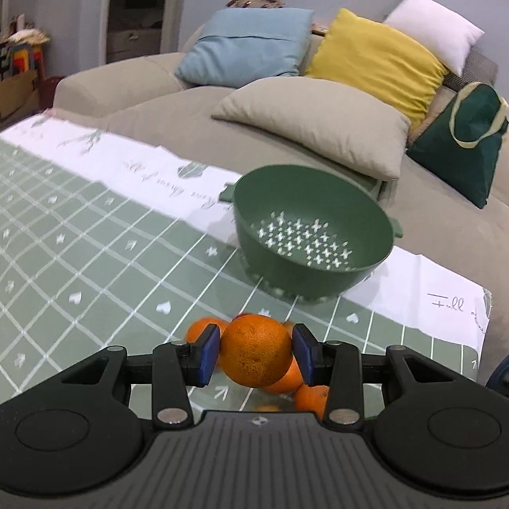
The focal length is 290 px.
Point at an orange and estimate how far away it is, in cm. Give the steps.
Pixel: (256, 345)
Endpoints: (255, 314), (255, 387)
Span in pixels = 387 - 314 = 73 px
True span ≈ 4.0 cm
Distance = focal length × true span / span in pixels = 290 × 4.0 / 73 = 15.9 cm
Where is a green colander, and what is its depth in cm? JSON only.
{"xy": [313, 234], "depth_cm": 42.1}
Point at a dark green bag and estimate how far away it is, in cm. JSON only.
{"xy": [476, 114], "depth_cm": 48.7}
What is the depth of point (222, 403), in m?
0.24
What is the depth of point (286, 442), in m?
0.05
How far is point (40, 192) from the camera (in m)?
0.38
